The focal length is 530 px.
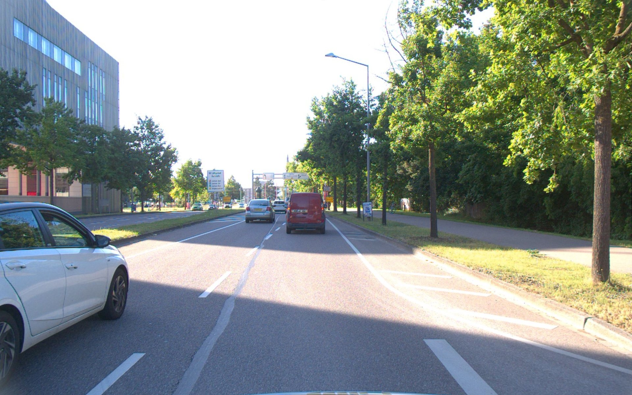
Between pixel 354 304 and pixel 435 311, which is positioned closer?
pixel 435 311

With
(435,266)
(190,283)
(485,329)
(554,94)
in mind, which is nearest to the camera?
(485,329)

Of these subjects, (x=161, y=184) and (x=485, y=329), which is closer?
(x=485, y=329)

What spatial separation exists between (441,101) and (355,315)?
10.5 m

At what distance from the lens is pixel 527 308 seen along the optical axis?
7.66 metres

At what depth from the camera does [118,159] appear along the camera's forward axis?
64882 millimetres

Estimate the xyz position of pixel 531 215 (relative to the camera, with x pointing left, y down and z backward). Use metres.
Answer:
(-11.77, 1.12, -29.82)

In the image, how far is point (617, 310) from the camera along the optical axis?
6693 millimetres

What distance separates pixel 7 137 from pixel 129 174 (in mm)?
29901

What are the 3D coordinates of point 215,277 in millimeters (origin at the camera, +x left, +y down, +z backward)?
(2078, 1557, -10471)

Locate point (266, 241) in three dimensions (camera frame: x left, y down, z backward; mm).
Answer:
(2002, 1627, -19335)

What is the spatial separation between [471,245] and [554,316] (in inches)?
384

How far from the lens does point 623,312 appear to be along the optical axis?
661 cm

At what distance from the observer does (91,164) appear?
183ft

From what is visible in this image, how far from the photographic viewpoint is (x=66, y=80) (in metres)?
66.8

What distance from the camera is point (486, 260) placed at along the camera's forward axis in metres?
12.2

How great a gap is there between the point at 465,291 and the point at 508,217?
26.0 meters

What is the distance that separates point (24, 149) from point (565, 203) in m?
42.0

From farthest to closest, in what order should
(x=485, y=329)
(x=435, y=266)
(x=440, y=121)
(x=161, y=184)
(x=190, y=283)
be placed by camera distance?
(x=161, y=184) → (x=440, y=121) → (x=435, y=266) → (x=190, y=283) → (x=485, y=329)

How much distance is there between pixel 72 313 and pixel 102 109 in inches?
3205

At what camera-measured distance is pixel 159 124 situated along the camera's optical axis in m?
76.6

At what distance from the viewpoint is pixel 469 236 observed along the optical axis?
64.7 feet

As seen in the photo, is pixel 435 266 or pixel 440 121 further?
pixel 440 121
